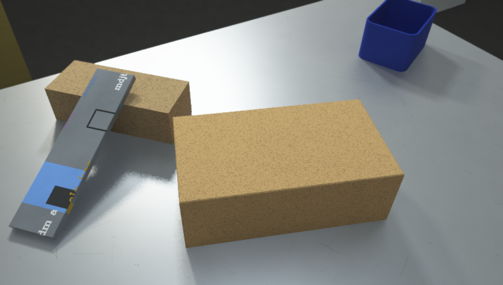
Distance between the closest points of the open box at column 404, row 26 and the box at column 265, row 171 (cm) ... 15.8
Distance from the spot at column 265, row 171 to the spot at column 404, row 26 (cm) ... 37.8
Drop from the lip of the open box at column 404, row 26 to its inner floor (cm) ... 4.9
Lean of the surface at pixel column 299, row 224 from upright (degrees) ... 0
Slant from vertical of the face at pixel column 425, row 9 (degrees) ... 0
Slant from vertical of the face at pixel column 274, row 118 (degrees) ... 90
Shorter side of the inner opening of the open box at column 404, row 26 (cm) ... 6.1
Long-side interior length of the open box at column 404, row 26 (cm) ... 8.7
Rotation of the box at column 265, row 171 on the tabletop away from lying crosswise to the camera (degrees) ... 10
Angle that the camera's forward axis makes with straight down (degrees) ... 47
